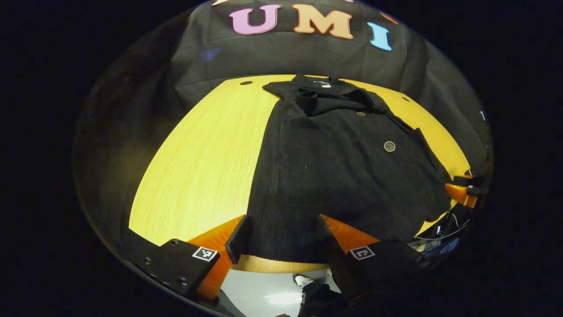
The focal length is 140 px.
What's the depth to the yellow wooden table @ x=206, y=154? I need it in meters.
Approx. 0.204 m
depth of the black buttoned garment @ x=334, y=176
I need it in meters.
Approx. 0.163 m
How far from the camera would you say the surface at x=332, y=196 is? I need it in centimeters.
Approx. 14.7 cm
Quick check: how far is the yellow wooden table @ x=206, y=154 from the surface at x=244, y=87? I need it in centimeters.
Approx. 36.7 cm
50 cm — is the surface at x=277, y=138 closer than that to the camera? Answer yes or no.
Yes
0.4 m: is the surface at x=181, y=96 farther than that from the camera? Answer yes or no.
Yes
